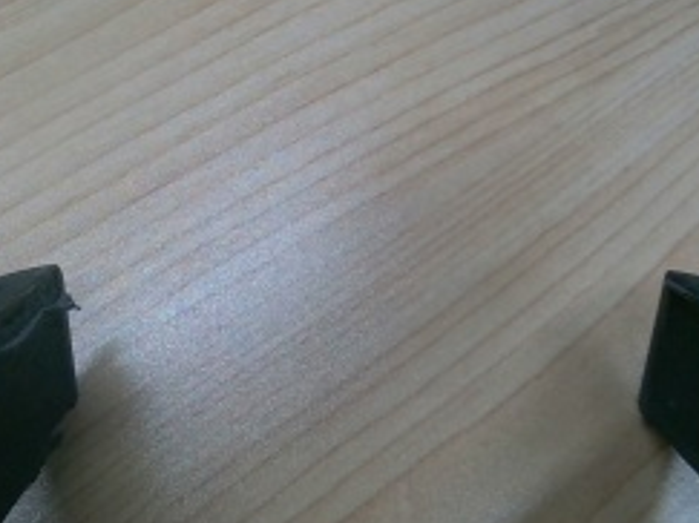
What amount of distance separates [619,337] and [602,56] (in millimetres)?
64

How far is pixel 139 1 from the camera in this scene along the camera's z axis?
135 millimetres

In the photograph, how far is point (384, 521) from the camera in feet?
0.30

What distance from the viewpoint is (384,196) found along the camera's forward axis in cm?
11.8

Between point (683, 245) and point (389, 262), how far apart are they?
0.175ft

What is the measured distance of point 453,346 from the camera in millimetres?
106

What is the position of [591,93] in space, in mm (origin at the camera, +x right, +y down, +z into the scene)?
(49, -35, 132)

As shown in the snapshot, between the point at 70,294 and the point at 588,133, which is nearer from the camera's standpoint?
the point at 70,294

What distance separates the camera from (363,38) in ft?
0.44

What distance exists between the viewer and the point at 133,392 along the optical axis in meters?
0.10

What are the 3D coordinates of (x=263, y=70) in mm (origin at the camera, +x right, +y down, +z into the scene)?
(-18, -40, 129)

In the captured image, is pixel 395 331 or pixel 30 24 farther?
pixel 30 24

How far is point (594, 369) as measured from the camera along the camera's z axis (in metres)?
0.11

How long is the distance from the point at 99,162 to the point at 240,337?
0.04 metres

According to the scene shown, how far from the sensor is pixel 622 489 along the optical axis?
0.10 m

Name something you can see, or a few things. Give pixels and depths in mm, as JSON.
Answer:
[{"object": "table", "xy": [332, 130], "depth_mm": 123}]

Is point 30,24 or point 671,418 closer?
point 671,418

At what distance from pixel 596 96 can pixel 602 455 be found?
0.237ft
